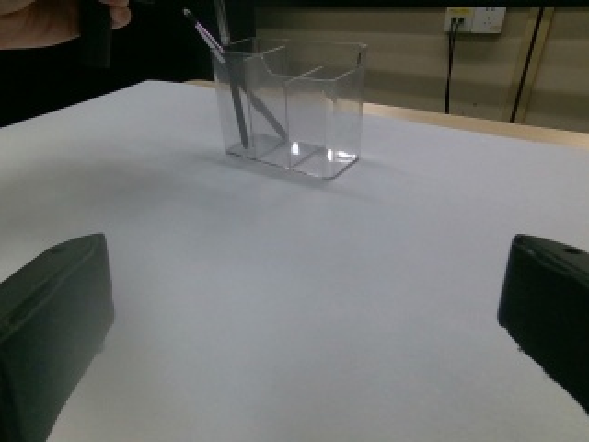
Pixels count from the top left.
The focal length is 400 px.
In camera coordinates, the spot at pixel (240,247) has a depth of 27 centimetres.
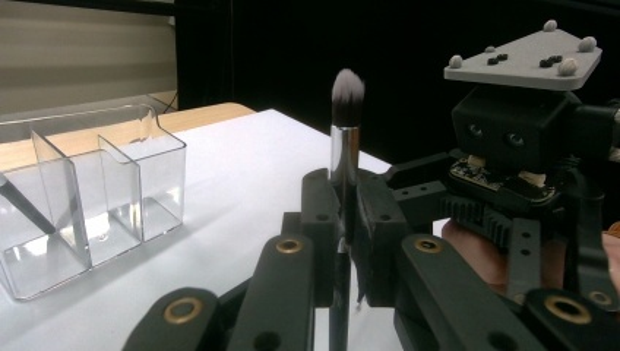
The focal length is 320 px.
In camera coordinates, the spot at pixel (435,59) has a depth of 89 centimetres.
